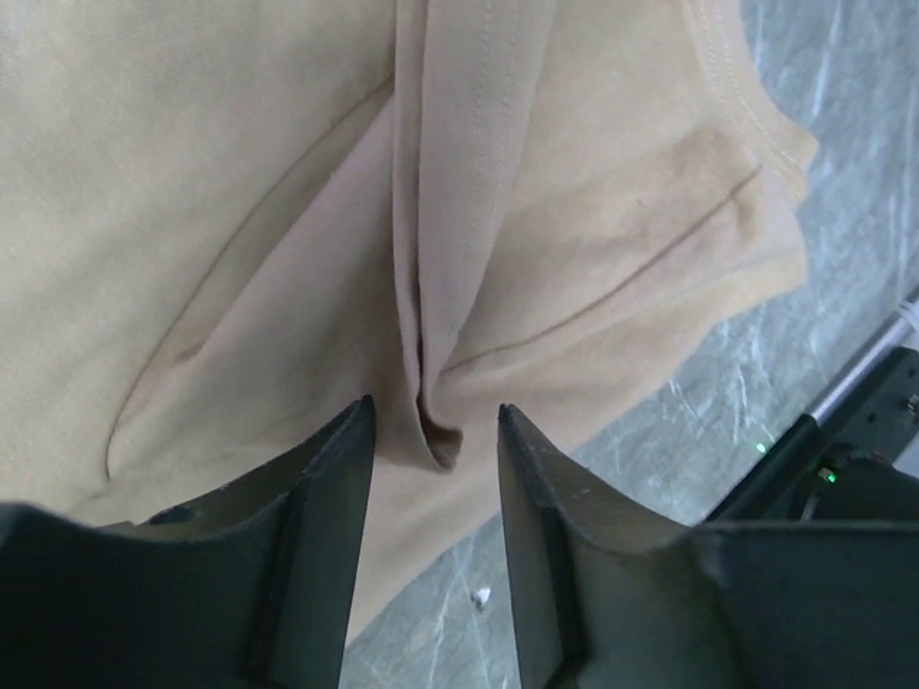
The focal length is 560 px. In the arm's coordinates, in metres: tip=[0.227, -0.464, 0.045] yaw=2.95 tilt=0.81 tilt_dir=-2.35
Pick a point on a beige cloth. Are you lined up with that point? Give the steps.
Beige cloth: pixel (260, 230)
Going straight down, the gripper lands at: (427, 409)
Gap right in the image ≈ -0.039 m
Gap up in the image ≈ 0.047 m
Image right, in the arm's axes = (cos(yaw), sin(yaw)) = (cos(2.95), sin(2.95)) = (-0.982, 0.190)
Image up, in the arm's axes = (-sin(yaw), cos(yaw)) = (-0.190, -0.982)
Move = gap right · image right + gap up · image up = -0.039 · (-0.982, 0.190) + 0.047 · (-0.190, -0.982) = (0.029, -0.054) m
Goal = tip + move = (0.227, -0.464) + (0.029, -0.054) = (0.256, -0.518) m
Distance to move = √(0.029² + (-0.054)²) = 0.061 m
Lined up (within 0.02 m)? 0.061 ≥ 0.02, so no
